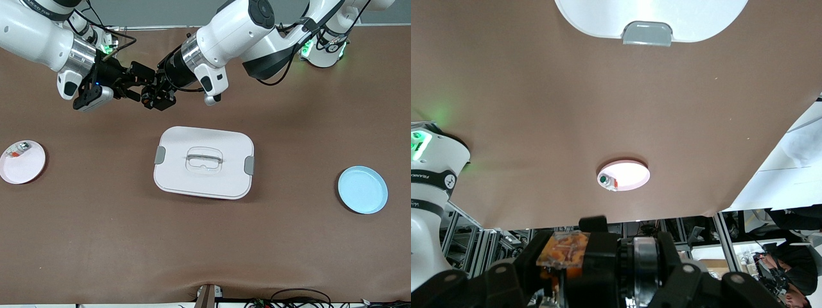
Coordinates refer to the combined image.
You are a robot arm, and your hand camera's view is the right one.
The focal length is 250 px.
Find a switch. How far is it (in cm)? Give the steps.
Location: (564, 251)
Edge pixels: (545, 245), (584, 253)
Apparent size = √((584 - 545)² + (253 - 245)²) = 40 px
True size ≈ 2.2 cm
Distance = focal length × true size / apparent size = 250 × 2.2 / 40 = 13.8 cm
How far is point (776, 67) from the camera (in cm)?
55.9
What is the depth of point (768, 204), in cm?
121.2
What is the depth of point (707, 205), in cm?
115.1
